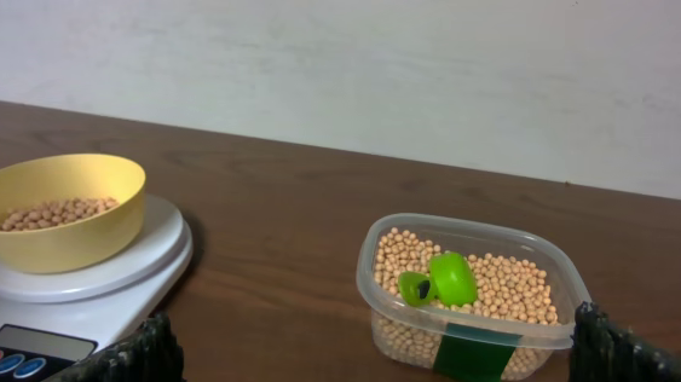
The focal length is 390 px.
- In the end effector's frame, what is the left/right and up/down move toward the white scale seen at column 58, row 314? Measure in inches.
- Aligning the claw with the white scale seen at column 58, row 314 in gripper coordinates takes 8.4 inches to the left and 4.0 inches down.
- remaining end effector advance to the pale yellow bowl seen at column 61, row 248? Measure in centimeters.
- About 15.1 centimeters along the axis.
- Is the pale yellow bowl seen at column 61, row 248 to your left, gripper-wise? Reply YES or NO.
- YES
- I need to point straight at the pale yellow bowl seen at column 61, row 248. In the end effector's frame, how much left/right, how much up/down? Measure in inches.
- It's 8.0 inches to the left and 2.2 inches down in the gripper's frame.
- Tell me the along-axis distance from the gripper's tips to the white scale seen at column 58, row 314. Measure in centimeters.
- It's 14.1 centimeters.
